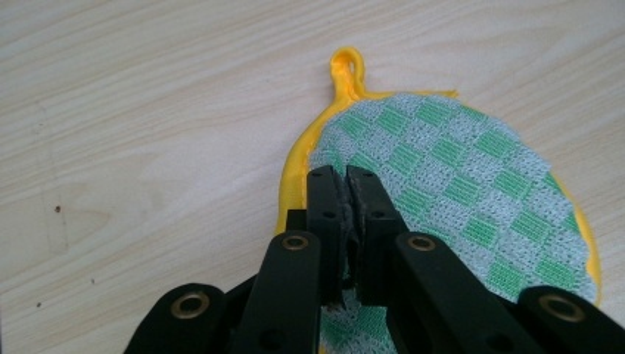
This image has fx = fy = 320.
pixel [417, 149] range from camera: 127mm
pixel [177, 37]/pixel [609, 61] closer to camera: Pixel [609, 61]
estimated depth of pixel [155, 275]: 146mm
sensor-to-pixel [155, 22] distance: 188mm
